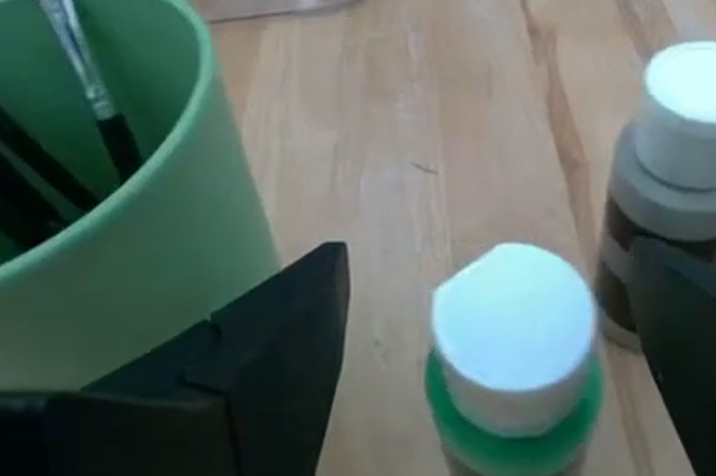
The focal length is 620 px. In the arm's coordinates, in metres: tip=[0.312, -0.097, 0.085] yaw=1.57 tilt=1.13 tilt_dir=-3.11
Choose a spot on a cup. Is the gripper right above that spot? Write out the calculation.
Cup: at (101, 262)
Going straight down, the gripper lands at: (485, 274)
Offset right in the image ≈ -0.061 m
Offset up in the image ≈ -0.007 m
Image right, in the arm's axes = (cos(yaw), sin(yaw)) = (cos(1.57), sin(1.57)) = (0.001, 1.000)
Image up, in the arm's axes = (-sin(yaw), cos(yaw)) = (-1.000, 0.001)
Move = offset right × image right + offset up × image up = -0.061 × (0.001, 1.000) + (-0.007) × (-1.000, 0.001) = (0.007, -0.061) m
Target = tip + move = (0.312, -0.097) + (0.007, -0.061) = (0.319, -0.158) m
Distance to move = √(0.007² + (-0.061)²) = 0.061 m
Lined up (within 0.02 m)? 0.061 ≥ 0.02, so no
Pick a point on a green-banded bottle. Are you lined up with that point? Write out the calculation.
Green-banded bottle: at (517, 342)
Going straight down, the gripper lands at: (485, 274)
Offset right in the image ≈ 0.004 m
Offset up in the image ≈ -0.013 m
Image right, in the arm's axes = (cos(yaw), sin(yaw)) = (cos(1.57), sin(1.57)) = (0.001, 1.000)
Image up, in the arm's axes = (-sin(yaw), cos(yaw)) = (-1.000, 0.001)
Move = offset right × image right + offset up × image up = 0.004 × (0.001, 1.000) + (-0.013) × (-1.000, 0.001) = (0.013, 0.004) m
Target = tip + move = (0.312, -0.097) + (0.013, 0.004) = (0.325, -0.093) m
Distance to move = √(0.013² + 0.004²) = 0.014 m
Lined up (within 0.02 m)? 0.014 < 0.02, so yes
